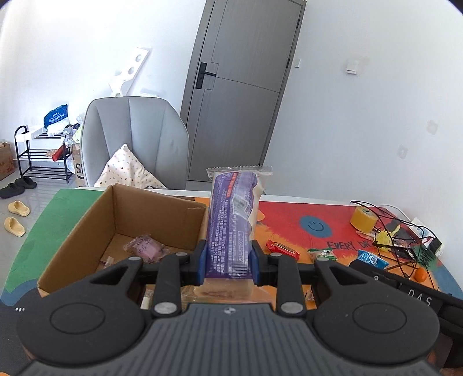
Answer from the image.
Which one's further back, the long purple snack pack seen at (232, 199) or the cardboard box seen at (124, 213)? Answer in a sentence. Of the long purple snack pack seen at (232, 199) and the cardboard box seen at (124, 213), the camera is farther from the cardboard box.
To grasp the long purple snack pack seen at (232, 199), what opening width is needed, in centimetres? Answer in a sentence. To fit around the long purple snack pack seen at (232, 199), the fingers should spread 3.0 cm.
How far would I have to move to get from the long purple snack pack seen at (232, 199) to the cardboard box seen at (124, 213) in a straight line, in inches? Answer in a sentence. The distance from the long purple snack pack seen at (232, 199) to the cardboard box seen at (124, 213) is 8.7 in.
